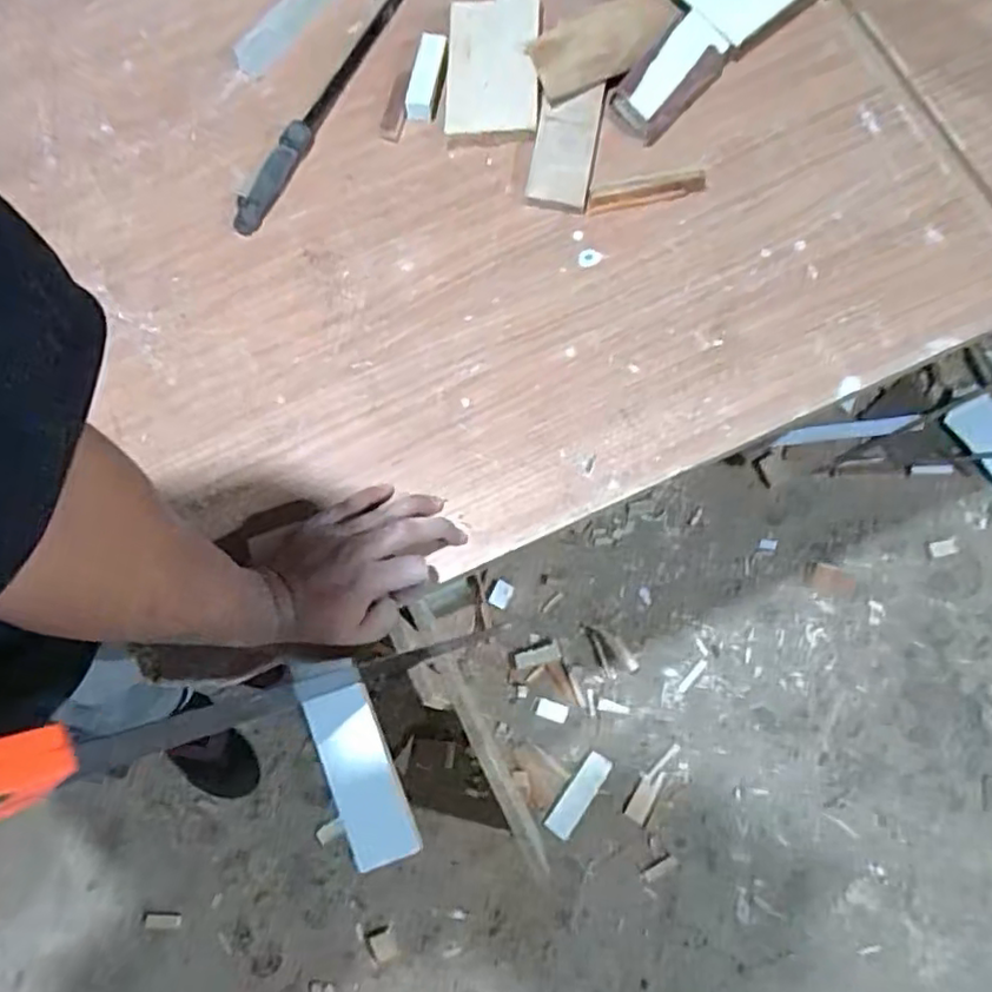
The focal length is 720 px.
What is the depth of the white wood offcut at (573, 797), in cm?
123.8
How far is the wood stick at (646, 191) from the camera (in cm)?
61.5
